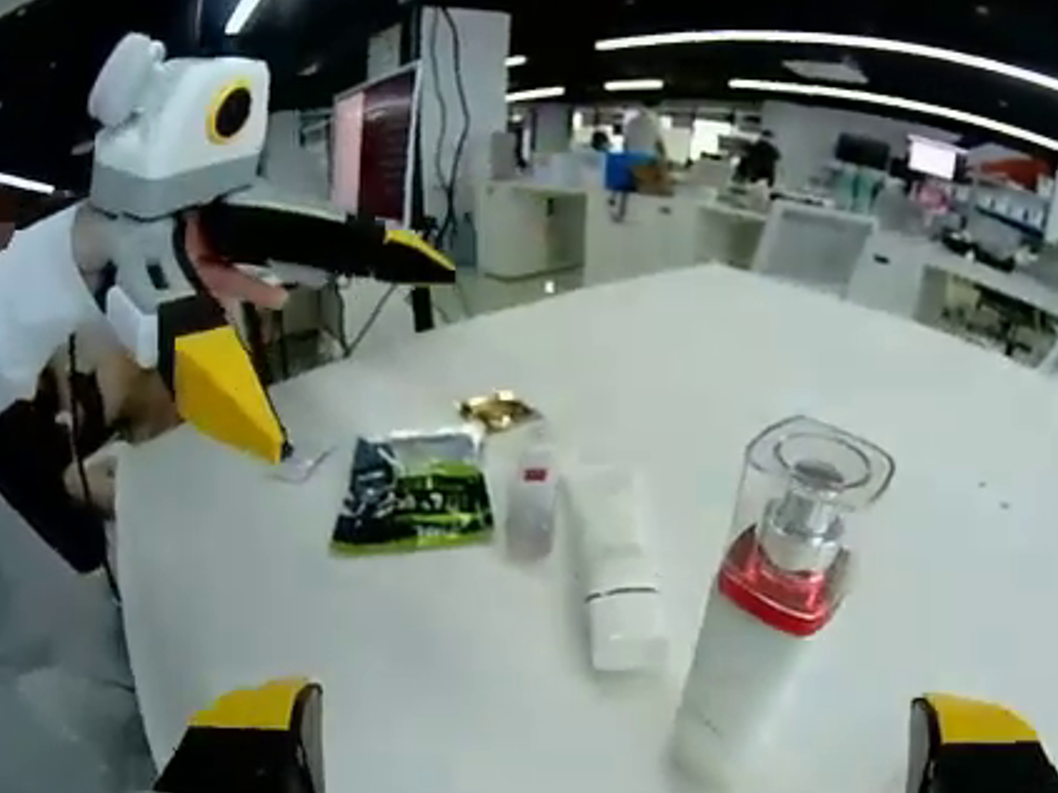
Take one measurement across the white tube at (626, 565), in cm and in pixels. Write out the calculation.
Actual size: about 3.9 cm
Opposite edges: (583, 572), (653, 562)
Size in the image = sqrt((653 - 583)^2 + (572 - 562)^2) = 71 px
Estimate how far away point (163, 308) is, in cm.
12.4
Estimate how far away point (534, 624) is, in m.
0.29
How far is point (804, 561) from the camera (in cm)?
14.0
